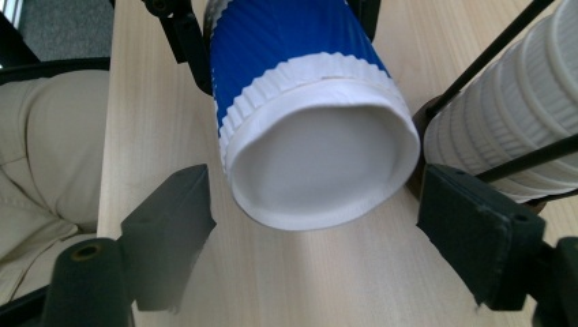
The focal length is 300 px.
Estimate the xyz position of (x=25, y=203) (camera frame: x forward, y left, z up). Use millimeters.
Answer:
(299, 268, -42)

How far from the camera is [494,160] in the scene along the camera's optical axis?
0.506ft

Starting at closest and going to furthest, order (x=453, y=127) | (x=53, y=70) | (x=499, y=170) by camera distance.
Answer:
(x=499, y=170) → (x=453, y=127) → (x=53, y=70)

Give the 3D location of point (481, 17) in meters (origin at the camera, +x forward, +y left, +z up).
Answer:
(0.269, -0.177, 0.134)

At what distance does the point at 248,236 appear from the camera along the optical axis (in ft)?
0.673

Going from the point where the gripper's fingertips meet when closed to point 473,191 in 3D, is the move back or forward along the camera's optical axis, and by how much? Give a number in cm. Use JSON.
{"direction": "back", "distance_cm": 3.5}

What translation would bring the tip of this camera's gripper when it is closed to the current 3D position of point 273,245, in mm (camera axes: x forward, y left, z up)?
(91, 19, -51)

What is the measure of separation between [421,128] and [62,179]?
0.359 meters

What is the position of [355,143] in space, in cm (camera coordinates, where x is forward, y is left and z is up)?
(8.7, -2.0, 0.6)

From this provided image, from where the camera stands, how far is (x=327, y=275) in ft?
0.650

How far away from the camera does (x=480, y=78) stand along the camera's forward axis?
162 millimetres

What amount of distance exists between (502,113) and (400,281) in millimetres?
121

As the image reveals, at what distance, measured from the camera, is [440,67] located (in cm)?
25.1

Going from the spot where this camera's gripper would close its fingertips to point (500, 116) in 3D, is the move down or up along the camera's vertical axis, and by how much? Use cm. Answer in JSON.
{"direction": "up", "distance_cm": 2.9}

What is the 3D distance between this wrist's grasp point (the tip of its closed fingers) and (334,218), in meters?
0.017

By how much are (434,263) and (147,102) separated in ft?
0.803

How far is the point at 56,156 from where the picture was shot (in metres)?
0.314

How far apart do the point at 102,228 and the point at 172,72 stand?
0.131m

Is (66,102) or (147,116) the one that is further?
(66,102)

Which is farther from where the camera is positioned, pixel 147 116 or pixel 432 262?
pixel 147 116

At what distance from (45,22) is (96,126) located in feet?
3.736

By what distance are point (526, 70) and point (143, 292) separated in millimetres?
164

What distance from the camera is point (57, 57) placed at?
104.7cm

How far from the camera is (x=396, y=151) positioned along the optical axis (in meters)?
0.090

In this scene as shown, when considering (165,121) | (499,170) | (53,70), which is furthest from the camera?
(53,70)

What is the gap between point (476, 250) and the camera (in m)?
0.073

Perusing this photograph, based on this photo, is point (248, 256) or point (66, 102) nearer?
point (248, 256)
